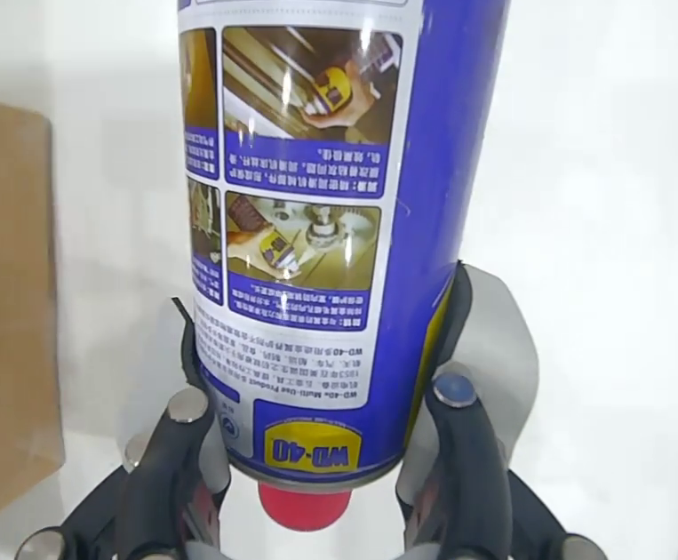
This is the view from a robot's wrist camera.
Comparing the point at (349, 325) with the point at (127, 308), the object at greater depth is the point at (127, 308).
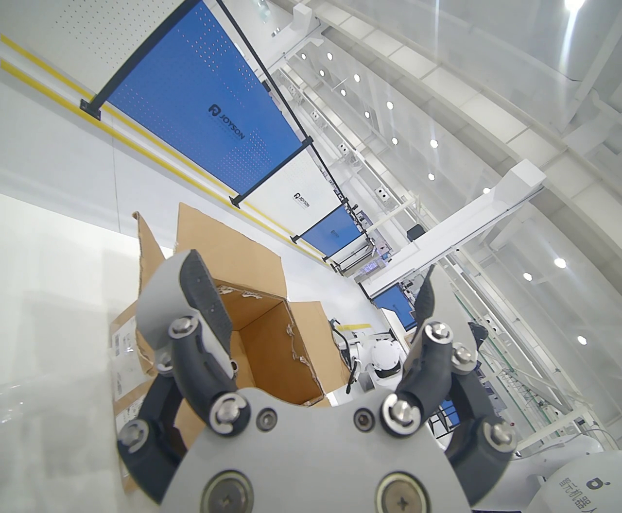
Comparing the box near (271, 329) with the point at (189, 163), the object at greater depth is the point at (189, 163).
